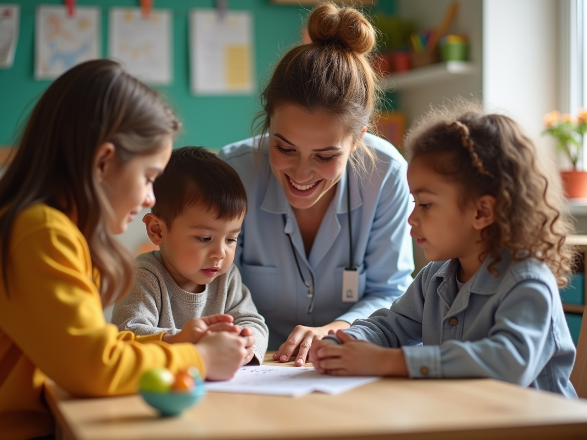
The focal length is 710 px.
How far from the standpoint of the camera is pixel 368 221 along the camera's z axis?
6.29 ft

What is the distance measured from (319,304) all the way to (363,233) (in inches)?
8.9

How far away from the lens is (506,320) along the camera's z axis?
111 centimetres

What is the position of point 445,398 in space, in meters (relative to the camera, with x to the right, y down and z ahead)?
(0.20, 0.24, 0.95)

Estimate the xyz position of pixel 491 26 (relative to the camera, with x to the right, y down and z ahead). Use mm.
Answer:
(926, -905, 3317)

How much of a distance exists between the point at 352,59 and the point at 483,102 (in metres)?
1.73

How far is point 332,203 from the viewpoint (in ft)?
6.30

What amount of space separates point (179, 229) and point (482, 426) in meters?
0.93

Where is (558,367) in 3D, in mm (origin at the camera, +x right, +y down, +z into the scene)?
(450, 251, 1206)

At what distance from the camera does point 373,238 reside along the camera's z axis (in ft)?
6.38

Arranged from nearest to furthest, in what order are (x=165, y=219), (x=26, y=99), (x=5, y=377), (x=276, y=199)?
(x=5, y=377) < (x=165, y=219) < (x=276, y=199) < (x=26, y=99)

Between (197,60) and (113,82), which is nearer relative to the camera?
(113,82)

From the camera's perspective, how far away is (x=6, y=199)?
1.11m

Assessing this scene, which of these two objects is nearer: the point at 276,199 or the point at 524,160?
the point at 524,160

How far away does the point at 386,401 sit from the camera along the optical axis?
0.94 m

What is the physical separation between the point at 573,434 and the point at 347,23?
1.18 m

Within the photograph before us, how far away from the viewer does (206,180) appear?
62.6 inches

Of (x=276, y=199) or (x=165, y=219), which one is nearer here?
(x=165, y=219)

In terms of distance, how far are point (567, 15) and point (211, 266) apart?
258cm

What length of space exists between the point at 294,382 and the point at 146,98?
1.71 ft

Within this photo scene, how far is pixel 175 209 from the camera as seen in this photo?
1585 mm

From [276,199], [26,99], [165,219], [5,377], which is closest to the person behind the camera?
[5,377]

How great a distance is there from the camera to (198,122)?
3.64 m
